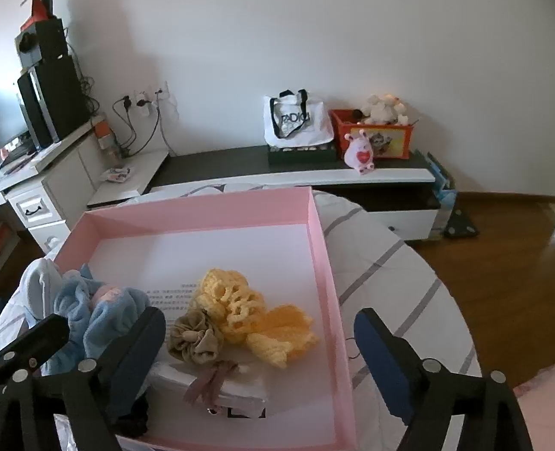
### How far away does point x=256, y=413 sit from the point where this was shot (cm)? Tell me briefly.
Close to 14.3 cm.

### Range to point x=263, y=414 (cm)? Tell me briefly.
Somewhere near 14.9 cm.

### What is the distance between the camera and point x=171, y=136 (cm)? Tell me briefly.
Depth: 124.2 cm.

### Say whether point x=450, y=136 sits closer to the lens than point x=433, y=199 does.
Nope.

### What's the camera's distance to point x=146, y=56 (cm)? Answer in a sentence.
That's 96.5 cm.

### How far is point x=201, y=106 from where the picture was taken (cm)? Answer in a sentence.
It's 116.0 cm away.

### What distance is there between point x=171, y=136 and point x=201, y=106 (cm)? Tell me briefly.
Around 23.2 cm, point to point.

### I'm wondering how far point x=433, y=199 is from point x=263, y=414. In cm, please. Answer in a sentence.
It comes to 122.8 cm.

